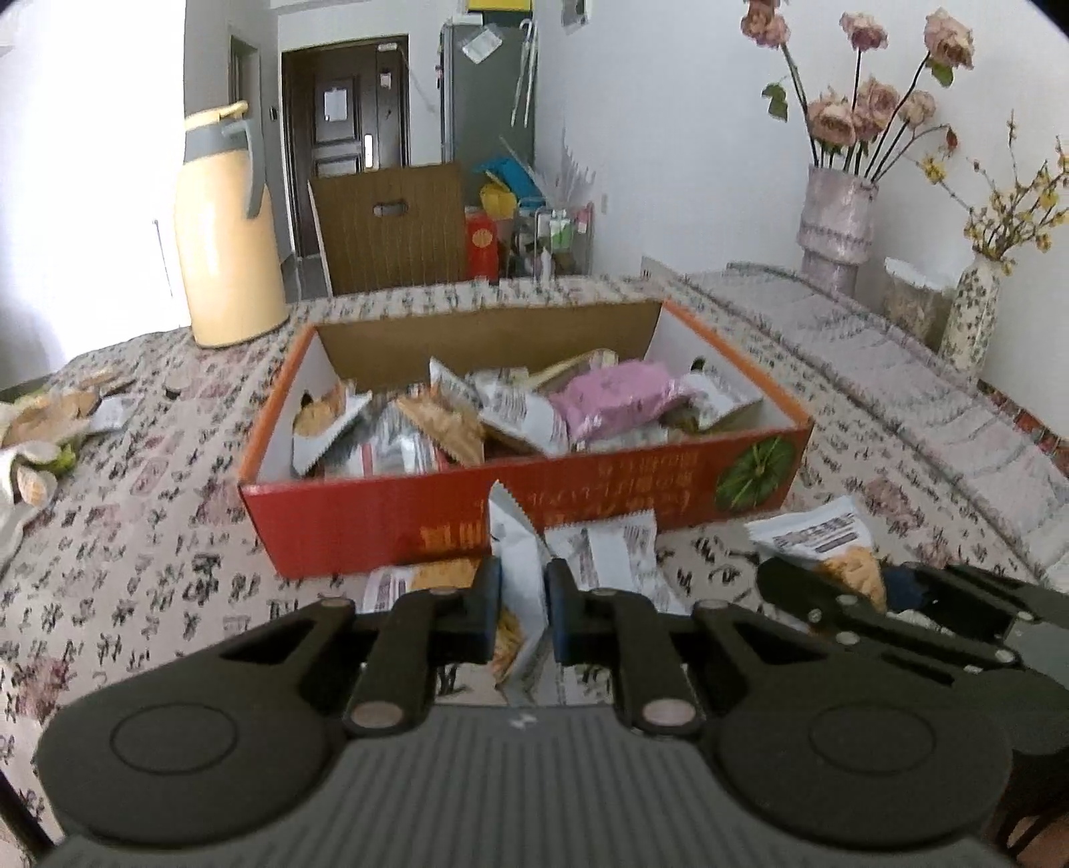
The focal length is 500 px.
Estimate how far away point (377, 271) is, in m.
1.173
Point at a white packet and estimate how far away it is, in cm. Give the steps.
Location: (525, 420)
Endpoints: (483, 406), (567, 434)
Size in the image = √((567 − 483)² + (434 − 406)²) = 89 px
Physical size ≈ 5.4 cm
Distance = focal length × physical size / size in the image = 500 × 5.4 / 89 = 30.3 cm
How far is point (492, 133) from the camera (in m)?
2.645
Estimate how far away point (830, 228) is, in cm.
62.1
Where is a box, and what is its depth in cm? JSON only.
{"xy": [313, 525], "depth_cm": 23.6}
